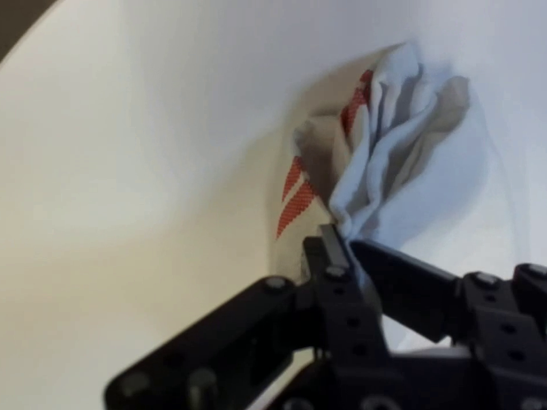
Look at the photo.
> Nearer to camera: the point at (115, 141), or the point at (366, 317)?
The point at (366, 317)
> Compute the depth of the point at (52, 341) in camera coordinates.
Approx. 13.2 inches
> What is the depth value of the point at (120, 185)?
Approx. 10.1 inches
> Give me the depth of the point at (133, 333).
Approx. 12.7 inches
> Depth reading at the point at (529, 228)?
Approx. 10.0 inches
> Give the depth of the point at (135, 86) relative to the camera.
Approx. 8.9 inches
